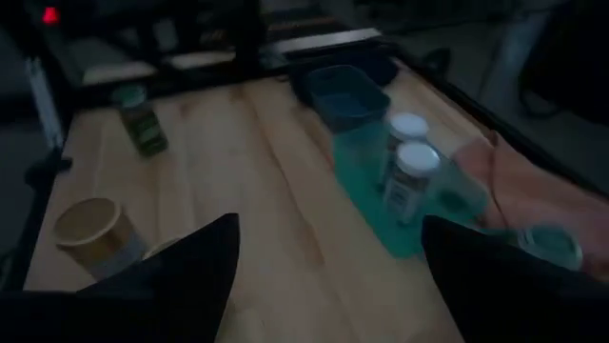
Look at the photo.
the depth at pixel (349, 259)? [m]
About 0.38m.
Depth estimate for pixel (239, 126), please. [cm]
It's roughly 57cm from the lens.
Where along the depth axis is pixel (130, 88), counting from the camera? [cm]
About 46cm.
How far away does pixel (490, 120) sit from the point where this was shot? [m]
That's 0.56m.
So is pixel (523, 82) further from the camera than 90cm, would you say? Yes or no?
yes
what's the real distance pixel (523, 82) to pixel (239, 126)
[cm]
Roughly 243cm in a straight line.
